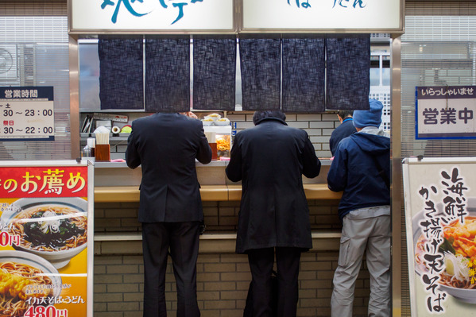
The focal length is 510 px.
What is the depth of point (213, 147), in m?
4.941
